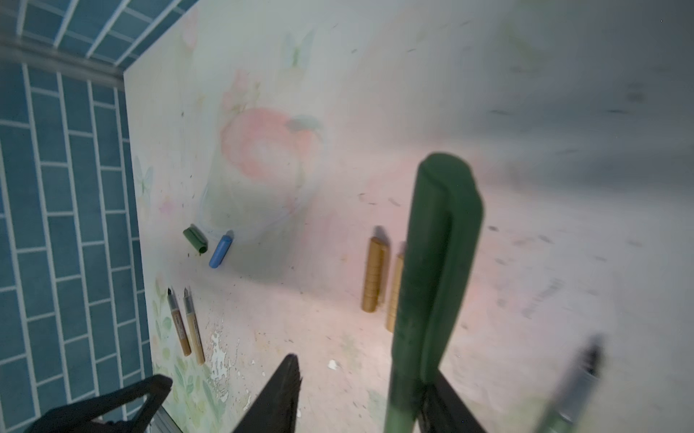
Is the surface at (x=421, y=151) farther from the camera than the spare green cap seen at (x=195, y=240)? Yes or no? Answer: No
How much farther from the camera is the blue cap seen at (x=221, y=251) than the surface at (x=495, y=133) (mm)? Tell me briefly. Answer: Depth difference is 184 millimeters.
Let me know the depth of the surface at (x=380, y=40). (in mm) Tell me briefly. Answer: Close to 188 millimeters.
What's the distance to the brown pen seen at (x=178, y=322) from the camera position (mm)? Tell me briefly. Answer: 450 millimeters from the camera.
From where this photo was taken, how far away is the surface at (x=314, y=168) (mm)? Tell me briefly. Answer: Its depth is about 237 millimeters.
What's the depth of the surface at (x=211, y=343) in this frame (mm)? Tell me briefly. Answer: Looks like 397 millimeters.
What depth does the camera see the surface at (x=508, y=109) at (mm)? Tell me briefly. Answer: Roughly 146 millimeters from the viewpoint.
